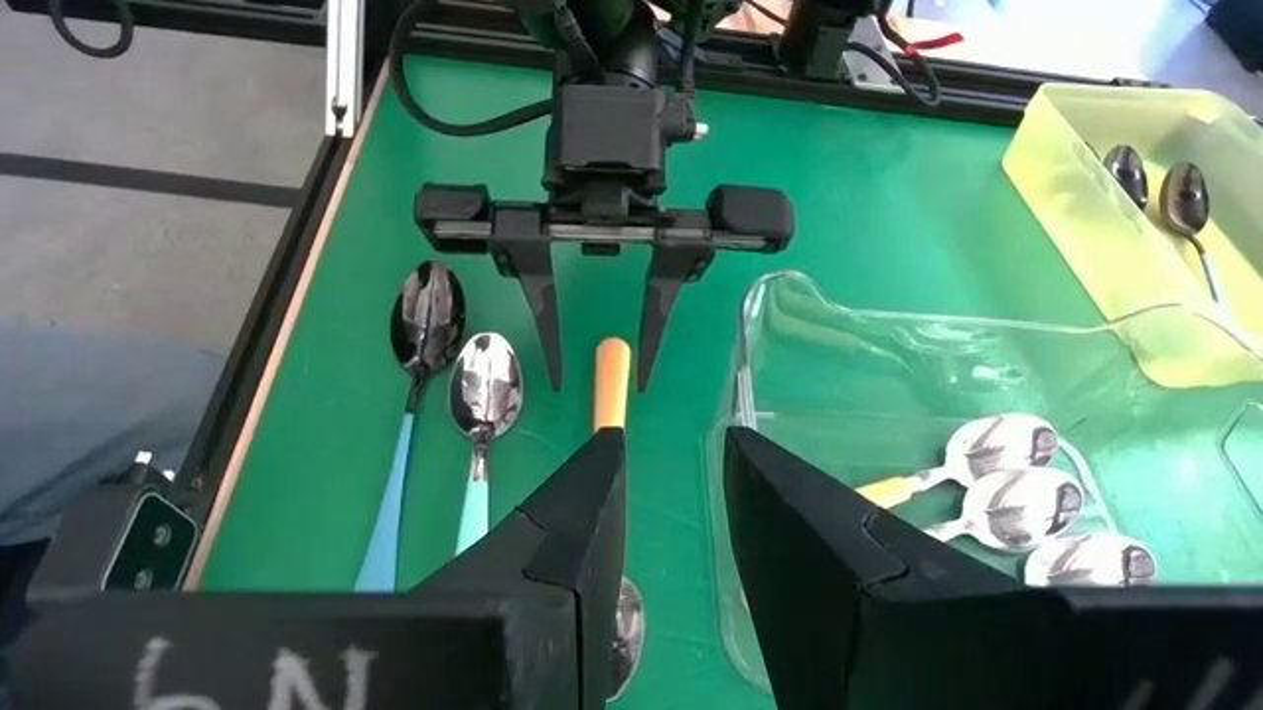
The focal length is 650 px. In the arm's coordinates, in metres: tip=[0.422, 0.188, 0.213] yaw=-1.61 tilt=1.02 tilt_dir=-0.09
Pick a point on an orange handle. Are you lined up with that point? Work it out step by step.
Orange handle: pixel (612, 352)
Going straight down, the gripper lands at: (615, 692)
Offset right in the image ≈ -0.005 m
Offset up in the image ≈ 0.171 m
Image right, in the arm's axes = (cos(yaw), sin(yaw)) = (cos(-1.61), sin(-1.61)) = (-0.039, -0.999)
Image up, in the arm's axes = (-sin(yaw), cos(yaw)) = (0.999, -0.039)
Move = offset right × image right + offset up × image up = -0.005 × (-0.039, -0.999) + 0.171 × (0.999, -0.039) = (0.171, -0.002) m
New position = tip + move = (0.422, 0.188) + (0.171, -0.002) = (0.593, 0.186) m
Distance to move = √(0.171² + (-0.002)²) = 0.171 m
Lined up (within 0.02 m)? 0.171 ≥ 0.02, so no
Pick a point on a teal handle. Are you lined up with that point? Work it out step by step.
Teal handle: pixel (379, 565)
Going straight down, the gripper lands at: (615, 692)
Offset right in the image ≈ -0.108 m
Offset up in the image ≈ 0.048 m
Image right, in the arm's axes = (cos(yaw), sin(yaw)) = (cos(-1.61), sin(-1.61)) = (-0.039, -0.999)
Image up, in the arm's axes = (-sin(yaw), cos(yaw)) = (0.999, -0.039)
Move = offset right × image right + offset up × image up = -0.108 × (-0.039, -0.999) + 0.048 × (0.999, -0.039) = (0.052, 0.106) m
New position = tip + move = (0.422, 0.188) + (0.052, 0.106) = (0.474, 0.294) m
Distance to move = √(0.052² + 0.106²) = 0.118 m
Lined up (within 0.02 m)? 0.118 ≥ 0.02, so no
